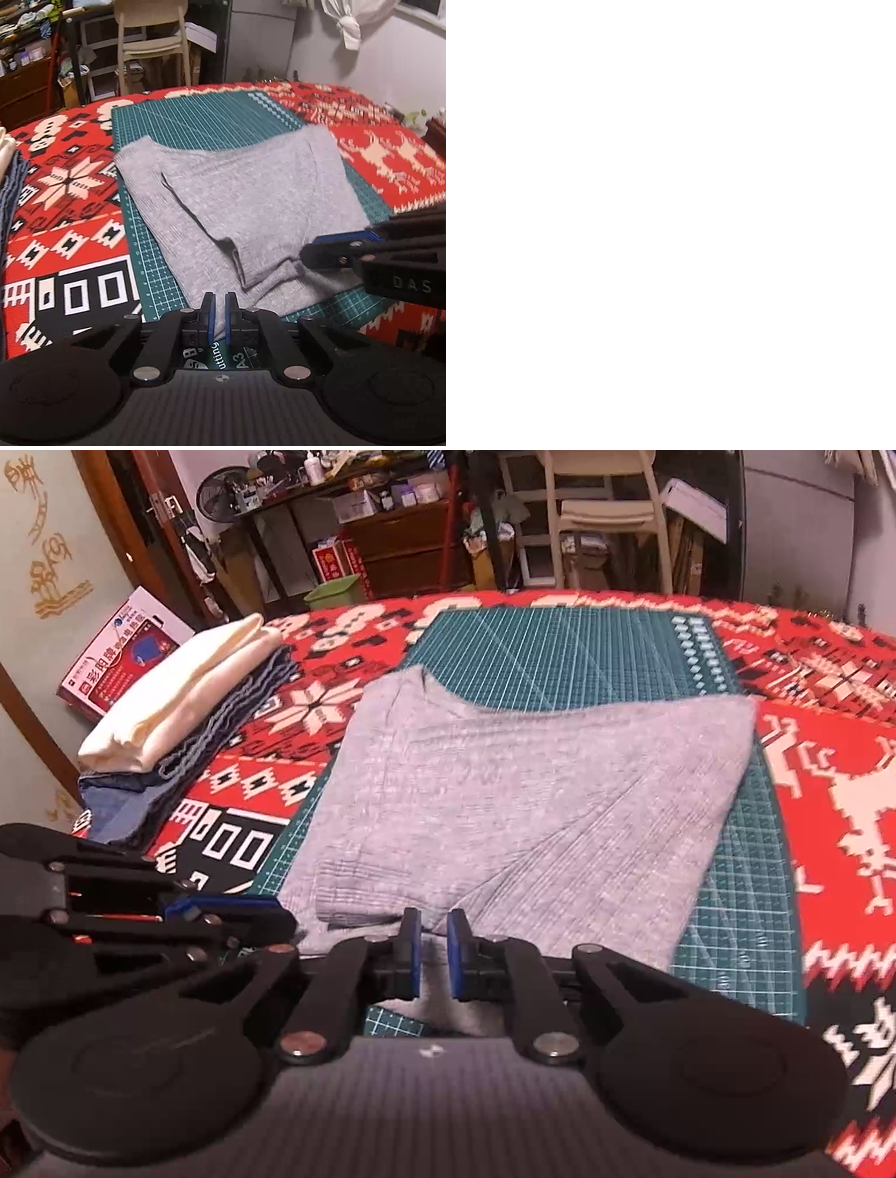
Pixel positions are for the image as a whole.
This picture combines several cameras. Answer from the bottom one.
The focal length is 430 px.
[INFO] farther object (point (x=410, y=451) | the green cutting mat at (x=564, y=652)): point (x=410, y=451)
[INFO] the grey knit garment at (x=534, y=792) camera distance: 9 inches
[INFO] distance between the grey knit garment at (x=534, y=792) and the green cutting mat at (x=564, y=652): 7 inches
